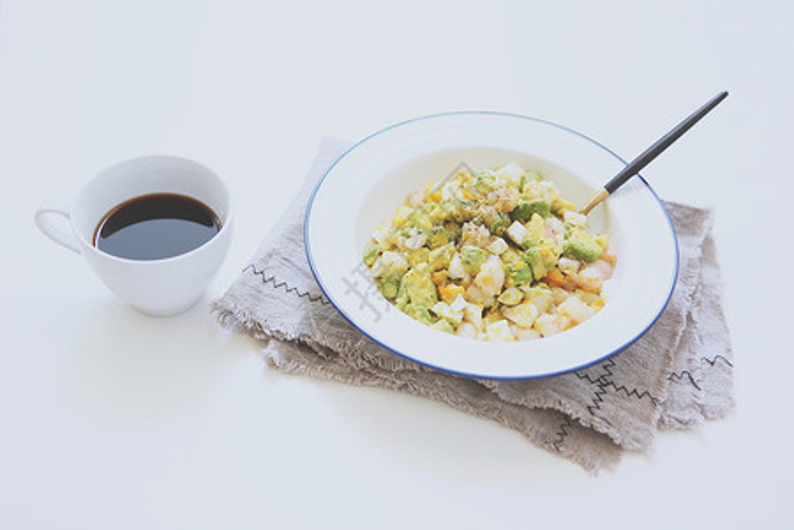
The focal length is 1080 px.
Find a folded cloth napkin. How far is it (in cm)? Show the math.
Location: (530, 408)
Opposite edges: (212, 306), (731, 384)
Apparent span = √((731 - 212)² + (384 - 306)²) = 525 px
Actual span ≈ 32.9 cm
Distance = focal length × actual span / apparent span = 1080 × 32.9 / 525 = 67.7 cm
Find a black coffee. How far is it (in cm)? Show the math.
Location: (156, 227)
Opposite edges: (94, 235), (217, 219)
Apparent span = √((217 - 94)² + (235 - 219)²) = 124 px
Actual span ≈ 7.8 cm
Distance = focal length × actual span / apparent span = 1080 × 7.8 / 124 = 67.9 cm
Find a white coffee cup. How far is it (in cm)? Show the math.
Location: (145, 274)
Opposite edges: (43, 204), (223, 258)
Apparent span = √((223 - 43)² + (258 - 204)²) = 188 px
Actual span ≈ 11.6 cm
Distance = focal length × actual span / apparent span = 1080 × 11.6 / 188 = 66.6 cm
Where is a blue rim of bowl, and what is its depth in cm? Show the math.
Location: (456, 370)
Opposite edges: (307, 214), (674, 281)
Apparent span = √((674 - 307)² + (281 - 214)²) = 373 px
Actual span ≈ 22.9 cm
Distance = focal length × actual span / apparent span = 1080 × 22.9 / 373 = 66.3 cm
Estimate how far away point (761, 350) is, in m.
0.71
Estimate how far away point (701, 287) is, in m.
0.74
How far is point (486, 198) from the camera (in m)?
0.72
